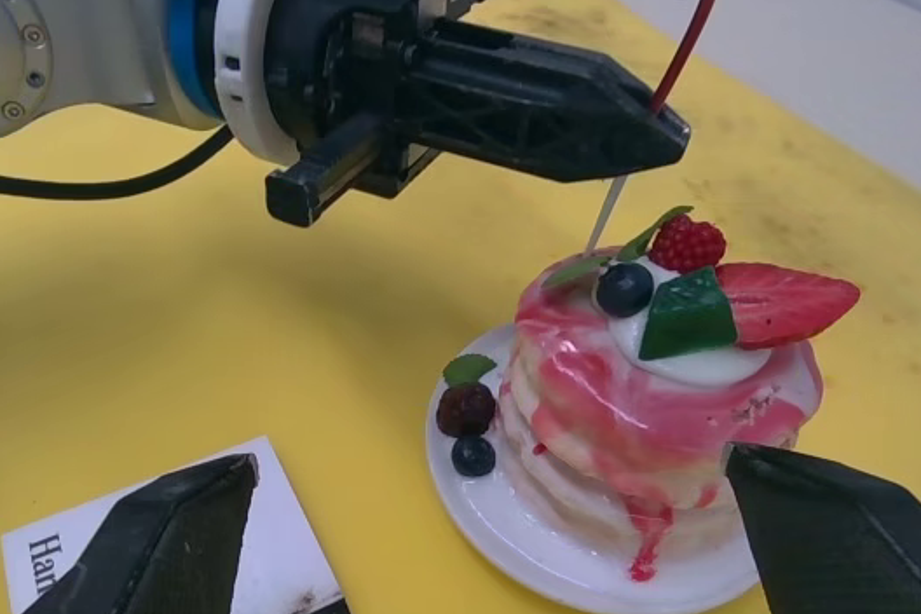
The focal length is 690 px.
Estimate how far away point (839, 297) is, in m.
0.16
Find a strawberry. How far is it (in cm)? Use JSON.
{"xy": [778, 306], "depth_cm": 16.5}
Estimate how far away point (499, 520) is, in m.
0.21
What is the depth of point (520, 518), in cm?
20.7
